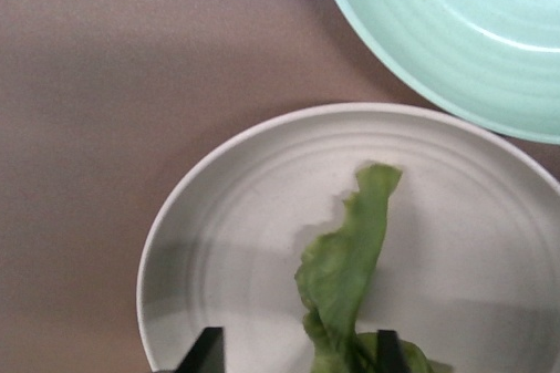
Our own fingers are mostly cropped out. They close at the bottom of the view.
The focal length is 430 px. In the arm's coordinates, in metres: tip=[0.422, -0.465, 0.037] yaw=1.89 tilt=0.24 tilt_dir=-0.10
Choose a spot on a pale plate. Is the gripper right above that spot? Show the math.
Pale plate: at (491, 278)
Spot straight below the gripper: (308, 327)
Error right in the image: about 0.078 m
Error up in the image: about 0.020 m
Image right, in the arm's axes = (cos(yaw), sin(yaw)) = (cos(1.89), sin(1.89)) = (-0.314, 0.949)
Image up, in the arm's axes = (-sin(yaw), cos(yaw)) = (-0.949, -0.314)
Move = error right * image right + error up * image up = 0.078 * (-0.314, 0.949) + 0.020 * (-0.949, -0.314) = (-0.043, 0.068) m
Target = tip + move = (0.422, -0.465) + (-0.043, 0.068) = (0.379, -0.397) m
Distance to move = sqrt((-0.043)^2 + 0.068^2) = 0.080 m
Lined up (within 0.02 m)? 0.080 >= 0.02, so no
